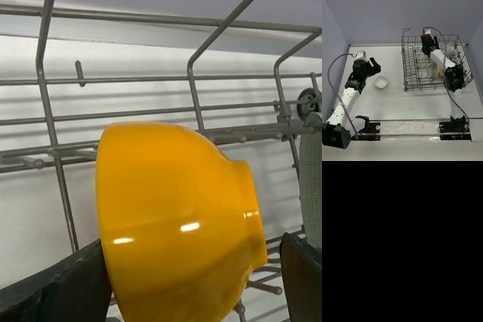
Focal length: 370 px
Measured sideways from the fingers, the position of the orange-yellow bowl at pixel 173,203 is one centimetre to the left.
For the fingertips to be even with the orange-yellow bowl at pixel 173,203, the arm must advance one centimetre.
